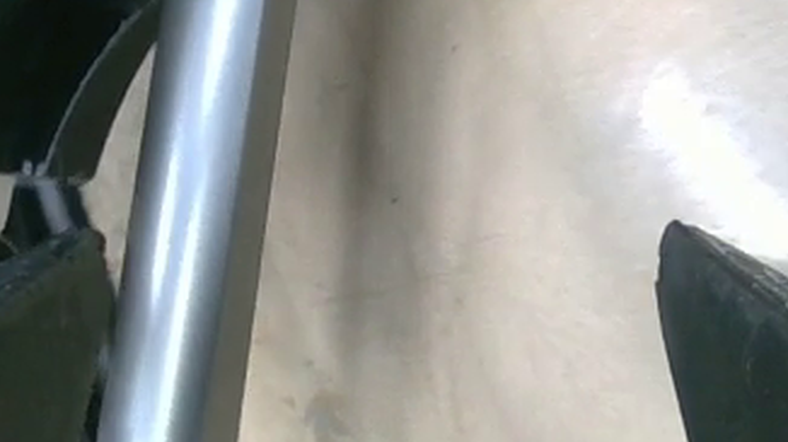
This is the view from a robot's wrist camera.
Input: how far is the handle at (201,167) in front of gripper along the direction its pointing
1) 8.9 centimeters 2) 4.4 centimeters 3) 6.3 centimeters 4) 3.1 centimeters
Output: 2
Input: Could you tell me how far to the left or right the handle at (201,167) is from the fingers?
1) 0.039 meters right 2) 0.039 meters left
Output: 2
